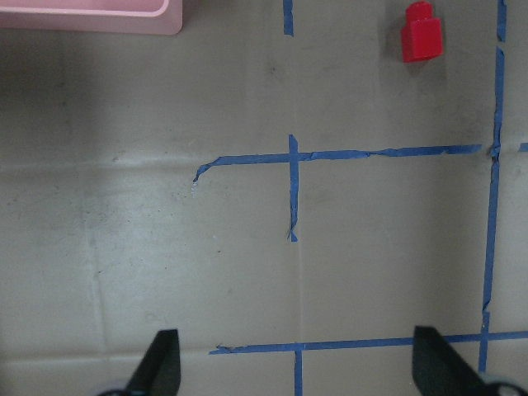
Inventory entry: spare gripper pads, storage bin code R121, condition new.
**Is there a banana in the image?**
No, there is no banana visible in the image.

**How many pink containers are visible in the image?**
One

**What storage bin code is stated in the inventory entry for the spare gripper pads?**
R121

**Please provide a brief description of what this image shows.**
The image shows a tiled floor or similar flat surface marked with strips of blue tape, with a small red block at the upper right, part of a pink container at the upper left, and dark gripper fingers at the bottom edge.

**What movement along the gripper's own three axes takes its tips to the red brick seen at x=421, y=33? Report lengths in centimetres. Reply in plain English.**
It needs 14.9 cm right, 20.1 cm up and 26.1 cm forward.

